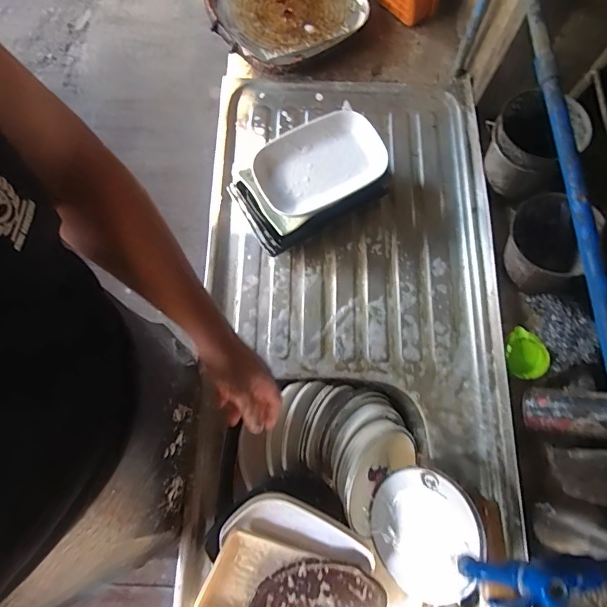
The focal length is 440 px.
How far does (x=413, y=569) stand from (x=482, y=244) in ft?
1.774

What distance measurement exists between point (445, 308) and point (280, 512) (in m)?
0.425

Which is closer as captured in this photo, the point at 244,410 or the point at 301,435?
the point at 244,410

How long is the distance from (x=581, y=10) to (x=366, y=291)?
544 mm

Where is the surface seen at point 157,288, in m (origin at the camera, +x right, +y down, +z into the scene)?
(-0.166, -0.017, 0.500)

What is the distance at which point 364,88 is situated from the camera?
87.6cm

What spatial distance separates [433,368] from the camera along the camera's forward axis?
2.447 feet

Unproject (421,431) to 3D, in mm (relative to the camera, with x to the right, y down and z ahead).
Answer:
(202, 217, 760)

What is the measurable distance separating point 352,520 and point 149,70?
1.768 m

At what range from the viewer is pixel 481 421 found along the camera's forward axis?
721 millimetres

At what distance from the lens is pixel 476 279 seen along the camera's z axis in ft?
2.555

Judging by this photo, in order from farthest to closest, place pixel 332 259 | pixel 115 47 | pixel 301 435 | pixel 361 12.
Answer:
1. pixel 115 47
2. pixel 361 12
3. pixel 332 259
4. pixel 301 435

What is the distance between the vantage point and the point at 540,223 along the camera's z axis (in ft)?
2.301

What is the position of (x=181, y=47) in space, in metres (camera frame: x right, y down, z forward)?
(-0.472, -0.996, 1.663)

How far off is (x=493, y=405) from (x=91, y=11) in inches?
83.59

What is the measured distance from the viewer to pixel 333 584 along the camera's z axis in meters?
0.666

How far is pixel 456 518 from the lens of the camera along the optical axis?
0.642 meters

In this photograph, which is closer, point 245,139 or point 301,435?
point 301,435

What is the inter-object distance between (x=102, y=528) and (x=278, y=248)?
1.643ft

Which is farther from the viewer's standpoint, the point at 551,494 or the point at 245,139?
the point at 245,139

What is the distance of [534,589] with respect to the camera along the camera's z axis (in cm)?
34.7

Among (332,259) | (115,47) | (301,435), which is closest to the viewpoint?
(301,435)

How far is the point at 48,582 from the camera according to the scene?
0.345m
